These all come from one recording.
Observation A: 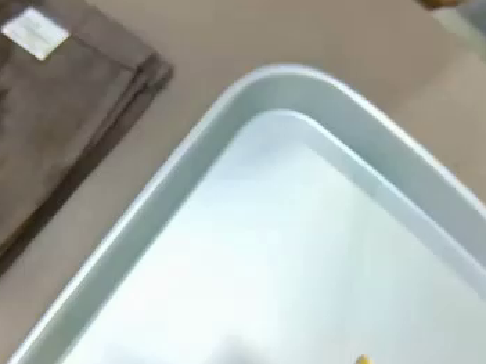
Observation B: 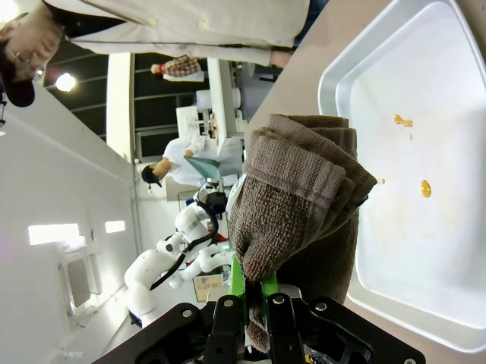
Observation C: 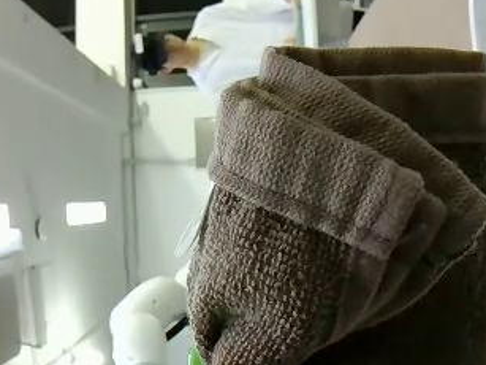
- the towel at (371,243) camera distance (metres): 0.108
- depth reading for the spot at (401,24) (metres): 0.758
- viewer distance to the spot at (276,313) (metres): 0.112
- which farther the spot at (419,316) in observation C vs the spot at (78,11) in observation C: spot at (78,11) in observation C
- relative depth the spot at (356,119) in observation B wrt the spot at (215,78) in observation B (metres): -1.668
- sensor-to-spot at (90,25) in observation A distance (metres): 0.259
